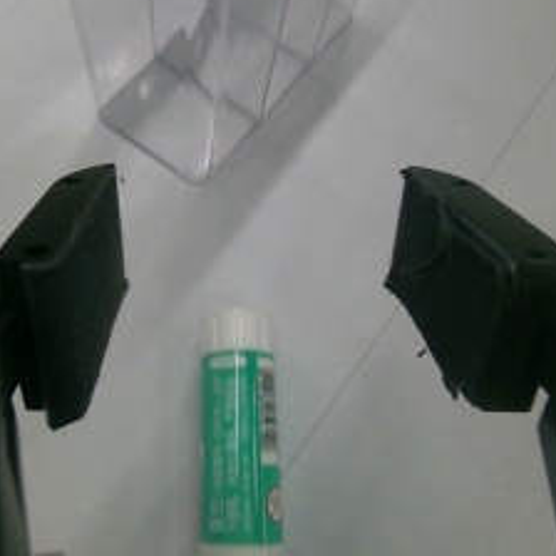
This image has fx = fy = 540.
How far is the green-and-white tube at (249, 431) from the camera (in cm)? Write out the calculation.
Physical size ≈ 2.3 cm
Endpoints: (202, 431), (276, 431)
Size in the image = 276 - 202 = 74 px
Depth = focal length · physical size / size in the image = 540 · 2.3 / 74 = 16.8 cm
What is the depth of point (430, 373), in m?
0.197
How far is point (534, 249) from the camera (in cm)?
8.1
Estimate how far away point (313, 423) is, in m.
0.189
